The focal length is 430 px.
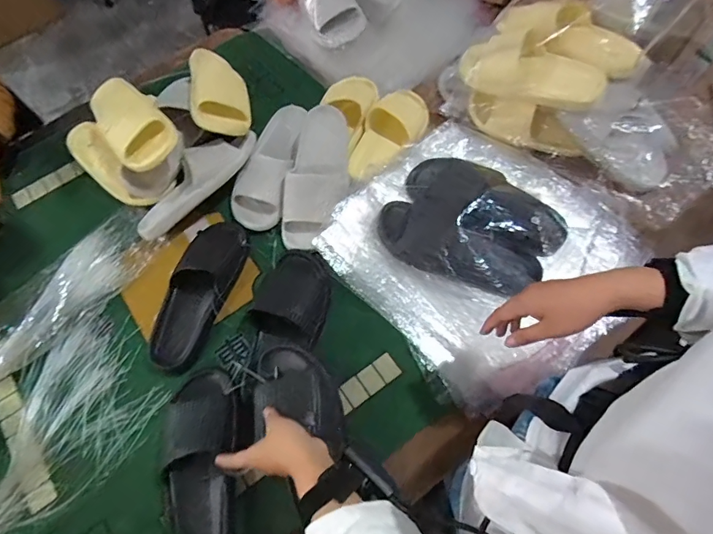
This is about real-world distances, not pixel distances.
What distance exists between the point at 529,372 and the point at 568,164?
1.256 ft

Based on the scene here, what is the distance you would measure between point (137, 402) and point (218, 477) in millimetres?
175

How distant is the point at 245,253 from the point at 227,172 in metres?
0.143

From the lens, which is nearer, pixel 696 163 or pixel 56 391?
pixel 56 391

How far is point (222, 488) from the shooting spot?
23.21 inches

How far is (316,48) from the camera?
0.855 metres

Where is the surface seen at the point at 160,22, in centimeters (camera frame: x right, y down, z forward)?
(-82.2, -103.0, 180.1)

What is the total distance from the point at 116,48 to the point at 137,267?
1466mm

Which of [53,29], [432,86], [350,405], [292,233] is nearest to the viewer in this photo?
[350,405]

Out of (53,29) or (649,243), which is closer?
(649,243)

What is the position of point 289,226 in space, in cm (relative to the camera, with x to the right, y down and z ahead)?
(-11.4, -6.9, 72.2)

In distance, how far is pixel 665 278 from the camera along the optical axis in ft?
1.304

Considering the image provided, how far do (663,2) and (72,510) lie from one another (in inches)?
40.81

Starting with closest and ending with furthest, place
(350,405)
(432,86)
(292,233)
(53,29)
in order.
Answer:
(350,405) < (292,233) < (432,86) < (53,29)

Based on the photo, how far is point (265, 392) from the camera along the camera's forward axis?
58.6 cm

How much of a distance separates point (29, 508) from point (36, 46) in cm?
164.2

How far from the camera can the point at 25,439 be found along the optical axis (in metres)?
0.640

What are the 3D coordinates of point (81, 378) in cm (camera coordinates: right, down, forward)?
(-42.3, 17.2, 65.8)

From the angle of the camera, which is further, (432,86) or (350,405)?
(432,86)

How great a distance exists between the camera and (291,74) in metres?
0.861

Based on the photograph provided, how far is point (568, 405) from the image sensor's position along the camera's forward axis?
38.0cm

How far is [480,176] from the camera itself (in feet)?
2.225

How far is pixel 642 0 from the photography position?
0.549m
